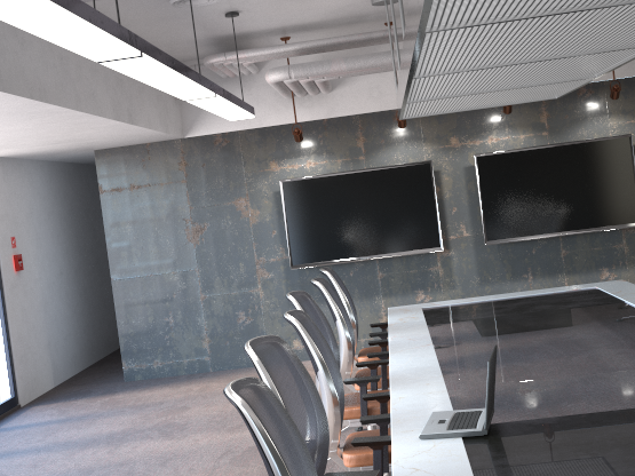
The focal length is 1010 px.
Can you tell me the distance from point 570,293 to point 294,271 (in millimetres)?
3766

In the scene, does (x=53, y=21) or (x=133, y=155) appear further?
(x=133, y=155)

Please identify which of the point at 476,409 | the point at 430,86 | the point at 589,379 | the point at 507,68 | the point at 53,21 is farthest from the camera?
the point at 430,86

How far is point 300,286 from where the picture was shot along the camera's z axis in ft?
35.7

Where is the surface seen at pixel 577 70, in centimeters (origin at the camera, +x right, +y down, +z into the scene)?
(166, -107, 650)

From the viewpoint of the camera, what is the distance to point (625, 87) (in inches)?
415

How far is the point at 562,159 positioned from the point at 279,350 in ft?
22.5

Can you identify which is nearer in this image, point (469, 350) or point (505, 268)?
point (469, 350)

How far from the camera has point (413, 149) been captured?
10.7m

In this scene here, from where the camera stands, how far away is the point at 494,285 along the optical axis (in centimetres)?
1073

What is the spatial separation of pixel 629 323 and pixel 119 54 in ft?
11.3

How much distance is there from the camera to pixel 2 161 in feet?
34.7

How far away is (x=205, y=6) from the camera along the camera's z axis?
805 cm

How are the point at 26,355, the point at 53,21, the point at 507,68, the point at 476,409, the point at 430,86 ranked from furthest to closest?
the point at 26,355, the point at 430,86, the point at 507,68, the point at 476,409, the point at 53,21

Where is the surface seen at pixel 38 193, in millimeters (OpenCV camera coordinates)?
(-3193, -504, 11548)

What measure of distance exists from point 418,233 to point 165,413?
3318 mm

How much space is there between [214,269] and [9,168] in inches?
95.6

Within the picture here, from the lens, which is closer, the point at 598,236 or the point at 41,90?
the point at 41,90

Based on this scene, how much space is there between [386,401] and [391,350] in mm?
755

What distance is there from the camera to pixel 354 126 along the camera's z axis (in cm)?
1074

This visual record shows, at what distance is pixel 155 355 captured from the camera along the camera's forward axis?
36.1 feet

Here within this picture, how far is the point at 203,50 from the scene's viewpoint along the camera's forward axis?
10276 millimetres

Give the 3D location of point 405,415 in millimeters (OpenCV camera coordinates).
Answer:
(375, 758, 4348)
